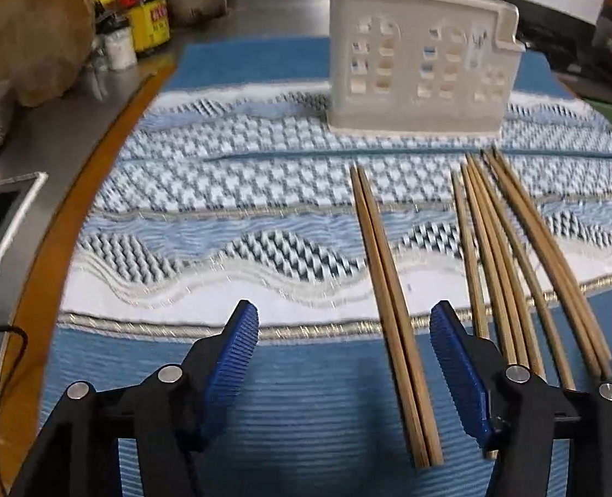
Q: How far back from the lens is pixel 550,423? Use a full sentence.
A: Pixel 550,423 sits 2.0 in from the camera.
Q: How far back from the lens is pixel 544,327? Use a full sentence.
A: Pixel 544,327 sits 7.1 in from the camera.
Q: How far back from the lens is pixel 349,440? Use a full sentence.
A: Pixel 349,440 sits 6.1 in from the camera.
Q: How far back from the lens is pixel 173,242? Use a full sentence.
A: Pixel 173,242 sits 9.4 in from the camera.
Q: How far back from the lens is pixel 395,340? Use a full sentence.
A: Pixel 395,340 sits 7.4 in from the camera.
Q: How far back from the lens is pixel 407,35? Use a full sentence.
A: Pixel 407,35 sits 9.0 in from the camera.
